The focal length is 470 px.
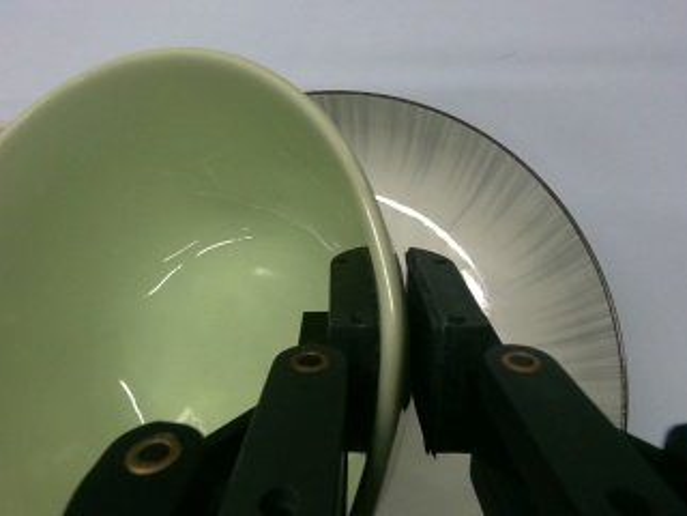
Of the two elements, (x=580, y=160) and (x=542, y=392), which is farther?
(x=580, y=160)

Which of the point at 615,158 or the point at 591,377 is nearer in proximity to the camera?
the point at 591,377

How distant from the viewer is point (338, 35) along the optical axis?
204 mm

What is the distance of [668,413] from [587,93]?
0.11 meters

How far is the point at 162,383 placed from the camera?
13.6 centimetres

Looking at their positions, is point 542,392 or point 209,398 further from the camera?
point 209,398

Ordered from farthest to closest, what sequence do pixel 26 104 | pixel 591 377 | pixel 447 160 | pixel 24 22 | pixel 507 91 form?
pixel 24 22 → pixel 26 104 → pixel 507 91 → pixel 447 160 → pixel 591 377

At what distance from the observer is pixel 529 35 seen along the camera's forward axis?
0.18 meters

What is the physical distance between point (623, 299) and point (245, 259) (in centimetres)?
11.7

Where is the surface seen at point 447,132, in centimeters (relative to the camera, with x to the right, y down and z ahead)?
(3.3, -4.0, 14.8)

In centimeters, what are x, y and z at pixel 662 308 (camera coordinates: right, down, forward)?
(9.8, 1.6, 14.2)

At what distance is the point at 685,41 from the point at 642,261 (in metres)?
0.09

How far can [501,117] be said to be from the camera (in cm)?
17.4

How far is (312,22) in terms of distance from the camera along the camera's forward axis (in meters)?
0.21

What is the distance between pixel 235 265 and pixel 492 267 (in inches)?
3.12

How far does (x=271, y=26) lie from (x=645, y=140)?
162 millimetres

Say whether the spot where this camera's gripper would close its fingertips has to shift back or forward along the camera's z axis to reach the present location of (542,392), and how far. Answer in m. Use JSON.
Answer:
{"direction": "back", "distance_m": 0.054}

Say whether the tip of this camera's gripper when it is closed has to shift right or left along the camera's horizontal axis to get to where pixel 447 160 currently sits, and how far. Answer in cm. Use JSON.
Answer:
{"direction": "right", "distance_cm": 2.4}

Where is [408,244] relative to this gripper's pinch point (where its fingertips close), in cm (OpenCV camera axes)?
(1.2, -1.1, 4.7)

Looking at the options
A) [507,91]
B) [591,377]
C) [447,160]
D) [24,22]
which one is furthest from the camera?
[24,22]

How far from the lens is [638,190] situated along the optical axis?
15.5 cm

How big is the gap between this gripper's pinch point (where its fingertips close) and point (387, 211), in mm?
54

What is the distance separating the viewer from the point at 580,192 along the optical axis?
0.16m

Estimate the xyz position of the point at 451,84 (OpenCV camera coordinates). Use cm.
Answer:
(4.3, -6.8, 18.3)

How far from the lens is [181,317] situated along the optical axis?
135 mm

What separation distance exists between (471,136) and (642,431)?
10.0 cm

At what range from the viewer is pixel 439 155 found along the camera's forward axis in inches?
5.97
